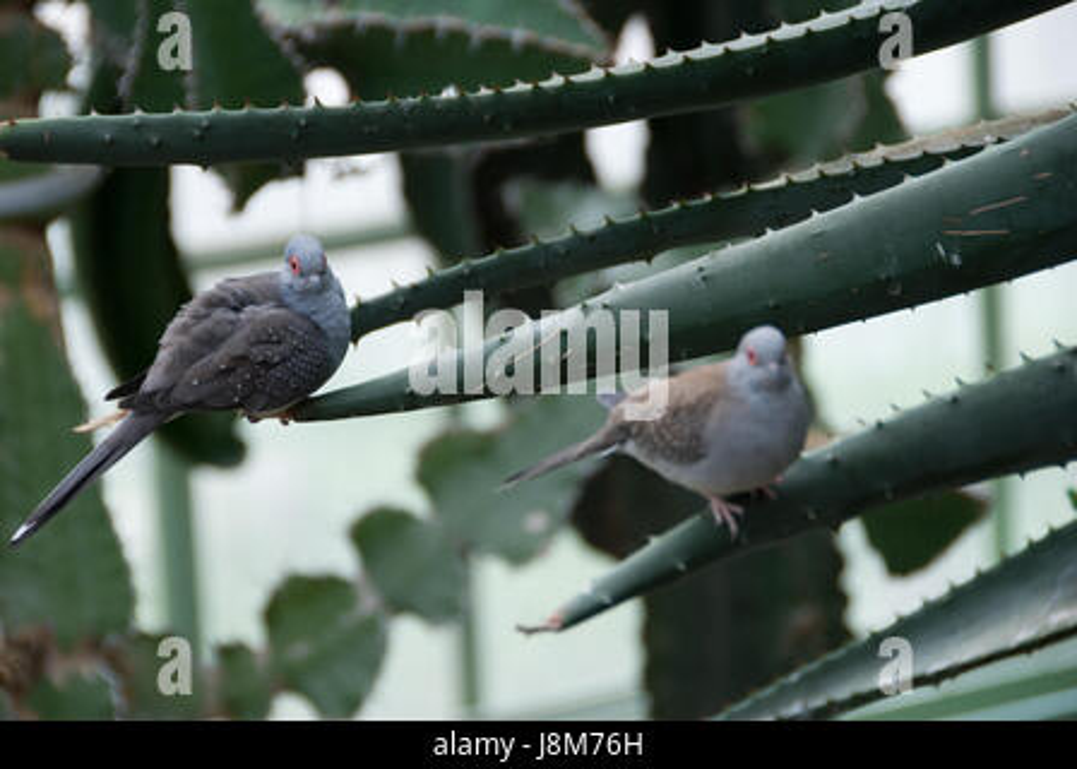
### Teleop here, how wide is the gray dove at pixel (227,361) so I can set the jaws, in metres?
0.062 m.

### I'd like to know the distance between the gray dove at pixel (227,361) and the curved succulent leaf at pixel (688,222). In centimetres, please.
21.6 cm.

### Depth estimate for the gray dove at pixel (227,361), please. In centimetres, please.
99.5 cm.

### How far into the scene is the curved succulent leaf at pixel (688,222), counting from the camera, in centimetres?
105.9 cm.

